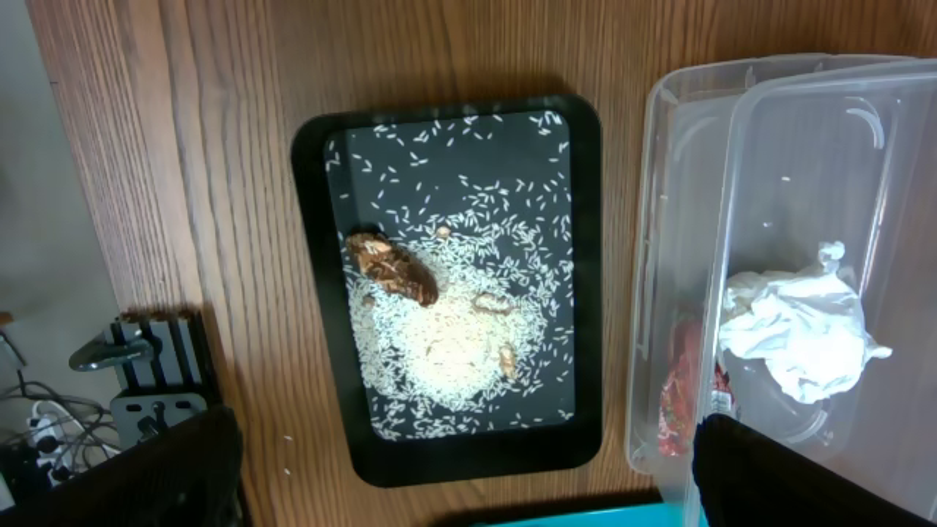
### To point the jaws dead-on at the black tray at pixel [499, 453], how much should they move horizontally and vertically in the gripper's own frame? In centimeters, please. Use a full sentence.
For the TCP to aim directly at the black tray, the required in-plane correction is 2.5 centimeters right and 23.8 centimeters down.

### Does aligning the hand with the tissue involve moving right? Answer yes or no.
yes

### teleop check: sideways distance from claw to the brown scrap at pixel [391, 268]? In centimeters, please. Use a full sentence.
Lining my fingers up with the brown scrap at pixel [391, 268] takes a sideways move of 5.3 centimeters left.

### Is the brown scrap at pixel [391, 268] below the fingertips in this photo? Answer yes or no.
No.

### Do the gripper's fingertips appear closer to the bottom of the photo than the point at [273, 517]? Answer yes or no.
No.

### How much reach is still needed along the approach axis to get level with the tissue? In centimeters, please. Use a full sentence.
The axial distance from the jaws to the tissue is 19.4 centimeters.

